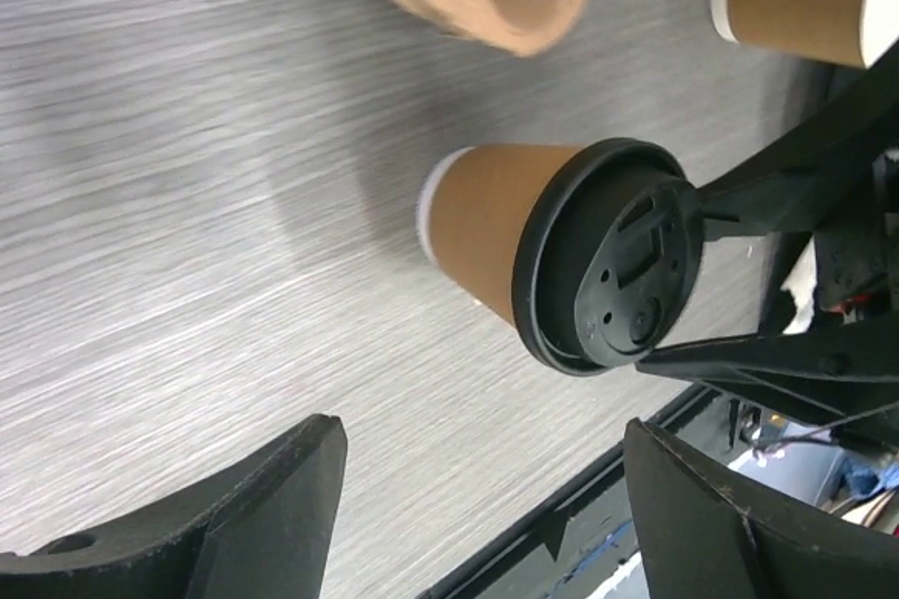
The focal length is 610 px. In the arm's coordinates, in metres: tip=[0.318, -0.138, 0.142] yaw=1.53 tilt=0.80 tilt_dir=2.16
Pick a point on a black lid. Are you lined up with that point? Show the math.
Black lid: pixel (612, 236)
Going straight down, the gripper lands at: (273, 289)
Offset right in the image ≈ 0.077 m
Offset up in the image ≈ 0.029 m
Image right, in the arm's axes = (cos(yaw), sin(yaw)) = (cos(1.53), sin(1.53)) = (0.041, 0.999)
Image up, in the arm's axes = (-sin(yaw), cos(yaw)) = (-0.999, 0.041)
Move = offset right × image right + offset up × image up = 0.077 × (0.041, 0.999) + 0.029 × (-0.999, 0.041) = (-0.026, 0.078) m
New position = tip + move = (0.318, -0.138) + (-0.026, 0.078) = (0.292, -0.060) m
Distance to move = √((-0.026)² + 0.078²) = 0.082 m
Lined up (within 0.02 m)? 0.082 ≥ 0.02, so no
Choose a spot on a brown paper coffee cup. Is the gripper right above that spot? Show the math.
Brown paper coffee cup: pixel (836, 20)
Going straight down, the gripper lands at: (273, 289)
Offset right in the image ≈ 0.264 m
Offset up in the image ≈ 0.102 m
Image right, in the arm's axes = (cos(yaw), sin(yaw)) = (cos(1.53), sin(1.53)) = (0.041, 0.999)
Image up, in the arm's axes = (-sin(yaw), cos(yaw)) = (-0.999, 0.041)
Move = offset right × image right + offset up × image up = 0.264 × (0.041, 0.999) + 0.102 × (-0.999, 0.041) = (-0.091, 0.268) m
New position = tip + move = (0.318, -0.138) + (-0.091, 0.268) = (0.227, 0.130) m
Distance to move = √((-0.091)² + 0.268²) = 0.283 m
Lined up (within 0.02 m)? 0.283 ≥ 0.02, so no
